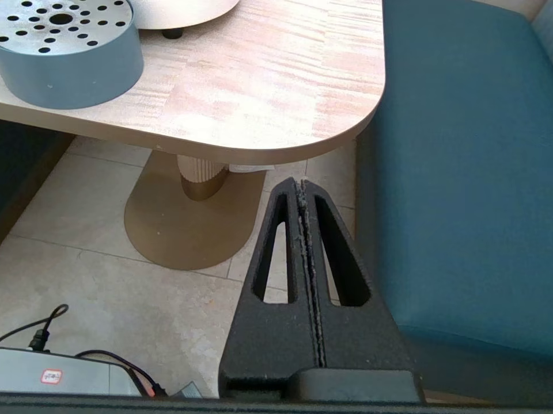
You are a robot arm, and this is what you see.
Q1. In this picture, how far from the camera is the spot at x=446, y=208 (mm)?
A1. Roughly 692 millimeters

Q2. Next: depth of the spot at x=261, y=186 minus depth of the spot at x=464, y=348. Measure in mm.
A2. Roughly 600 millimeters

Q3. Can you tell how far the spot at x=150, y=192 is from the camera (mm)?
A3. Roughly 1133 millimeters

Q4. What's the distance from my viewpoint to the spot at x=518, y=218 (mm)?
A4. Roughly 695 millimeters

Q5. From the camera, how far is the spot at x=221, y=117 (mm)?
A5. Roughly 327 millimeters

Q6. What distance separates the spot at x=487, y=175 from the camera (mm)?
A6. Roughly 751 millimeters

Q7. For the log: distance between the spot at x=487, y=175 and the spot at x=261, y=186 (mm)?
A7. Roughly 635 millimeters

